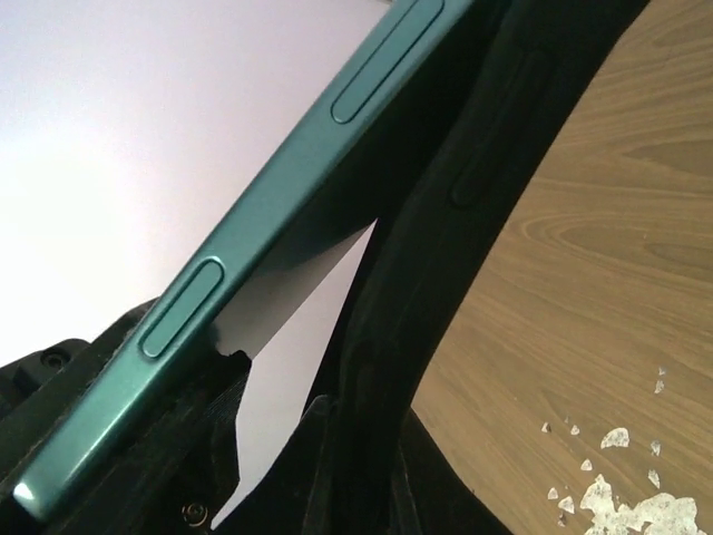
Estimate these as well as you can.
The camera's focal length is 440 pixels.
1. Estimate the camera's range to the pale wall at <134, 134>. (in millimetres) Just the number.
638
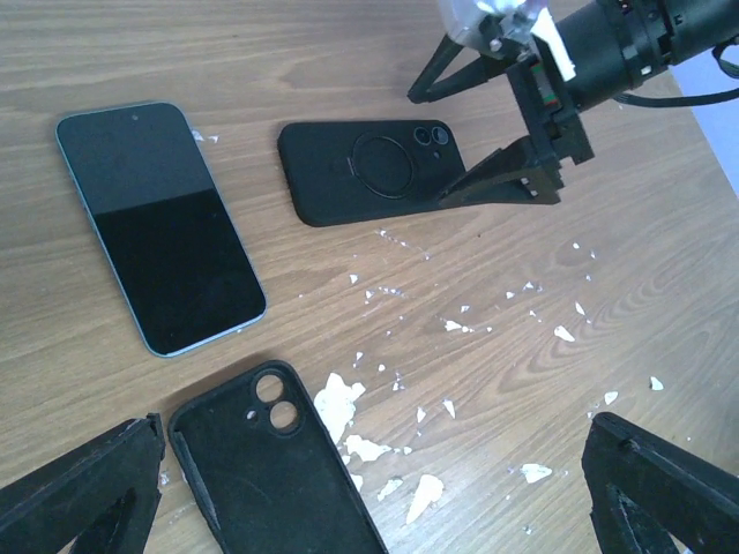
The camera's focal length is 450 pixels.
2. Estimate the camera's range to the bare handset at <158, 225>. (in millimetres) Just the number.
257
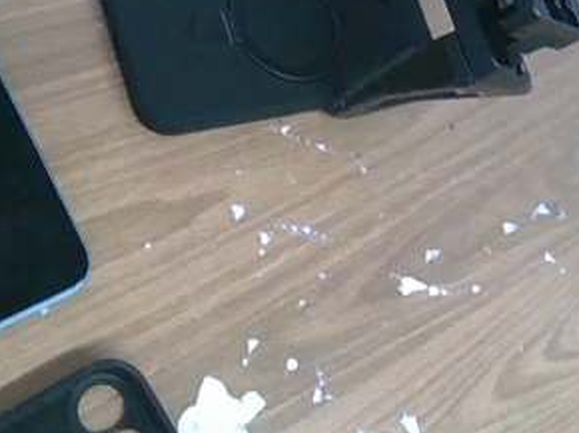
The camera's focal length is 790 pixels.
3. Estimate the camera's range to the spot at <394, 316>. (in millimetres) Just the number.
331
